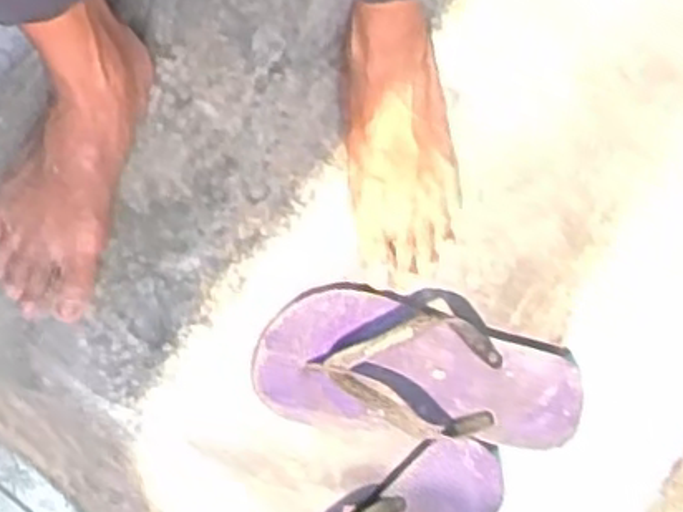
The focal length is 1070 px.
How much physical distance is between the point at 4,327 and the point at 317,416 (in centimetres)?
25.1

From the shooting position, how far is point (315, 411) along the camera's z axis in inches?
32.45

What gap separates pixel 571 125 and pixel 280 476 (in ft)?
1.313

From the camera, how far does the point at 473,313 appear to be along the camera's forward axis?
2.888 ft

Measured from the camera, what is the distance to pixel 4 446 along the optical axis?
856 millimetres

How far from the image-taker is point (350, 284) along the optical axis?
0.848 m

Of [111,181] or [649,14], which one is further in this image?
[649,14]

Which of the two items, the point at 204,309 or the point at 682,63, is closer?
the point at 204,309

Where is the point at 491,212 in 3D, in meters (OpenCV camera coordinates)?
(0.128, -0.037, 0.916)

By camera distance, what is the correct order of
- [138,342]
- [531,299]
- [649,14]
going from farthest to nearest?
1. [649,14]
2. [531,299]
3. [138,342]

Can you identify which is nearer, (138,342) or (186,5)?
(138,342)

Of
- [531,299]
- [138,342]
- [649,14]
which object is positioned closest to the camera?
[138,342]

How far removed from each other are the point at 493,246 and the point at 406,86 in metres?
0.162

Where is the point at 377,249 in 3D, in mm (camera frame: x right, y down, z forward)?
(29, -5, 860)

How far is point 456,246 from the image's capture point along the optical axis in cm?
91.3

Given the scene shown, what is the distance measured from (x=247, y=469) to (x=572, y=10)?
0.514m

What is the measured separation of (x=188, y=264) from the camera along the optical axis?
0.830 m

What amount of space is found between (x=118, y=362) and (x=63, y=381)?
4.4 centimetres

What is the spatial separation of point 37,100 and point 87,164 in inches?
4.58

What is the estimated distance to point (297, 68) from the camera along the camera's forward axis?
0.899 m

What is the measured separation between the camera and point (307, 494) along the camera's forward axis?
826 mm

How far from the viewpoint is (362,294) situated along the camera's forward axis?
84.7cm

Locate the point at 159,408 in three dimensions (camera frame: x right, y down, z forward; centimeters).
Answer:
(-13.7, 11.5, 79.9)
